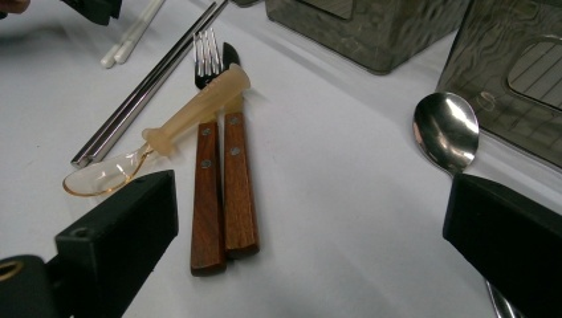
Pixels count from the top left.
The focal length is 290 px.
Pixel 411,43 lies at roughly 215 mm from the camera.
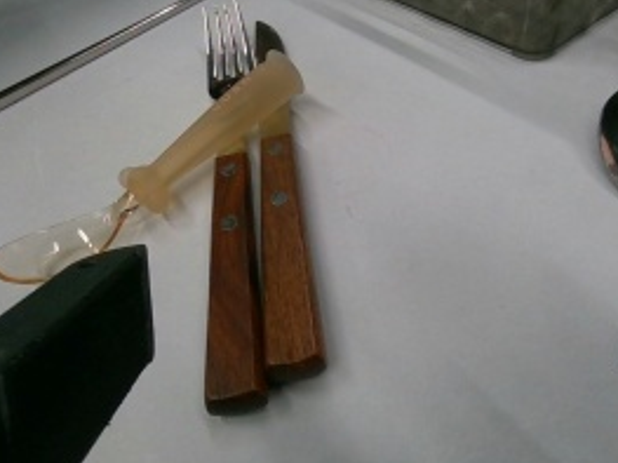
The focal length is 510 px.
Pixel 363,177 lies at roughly 185 mm from the camera.
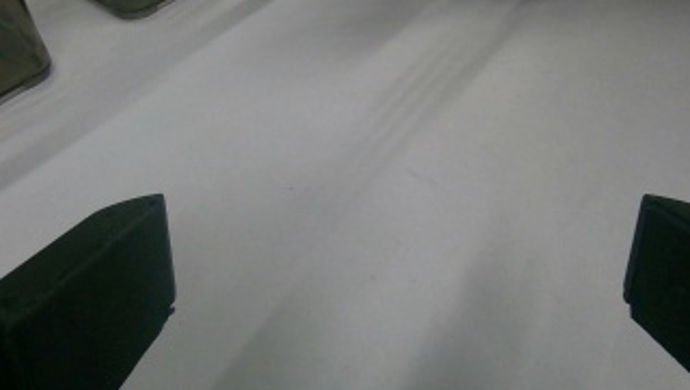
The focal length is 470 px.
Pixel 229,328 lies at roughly 125 mm from the camera.
